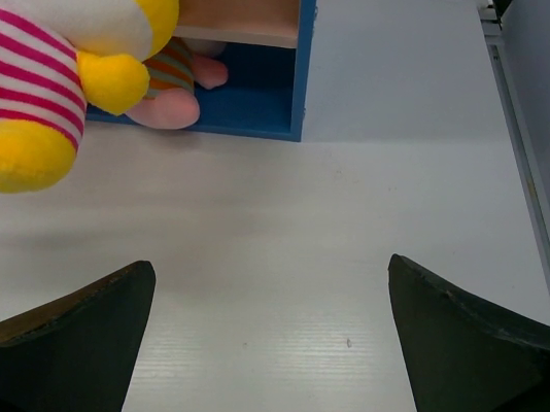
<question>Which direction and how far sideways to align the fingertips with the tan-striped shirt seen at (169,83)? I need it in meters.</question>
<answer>0.104 meters left, roughly.</answer>
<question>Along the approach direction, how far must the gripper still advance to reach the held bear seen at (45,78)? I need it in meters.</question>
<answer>The held bear seen at (45,78): 0.102 meters.</answer>
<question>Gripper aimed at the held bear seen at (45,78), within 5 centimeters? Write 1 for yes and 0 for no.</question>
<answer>0</answer>
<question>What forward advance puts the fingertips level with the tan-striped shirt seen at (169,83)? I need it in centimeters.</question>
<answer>26.7 centimeters more.</answer>
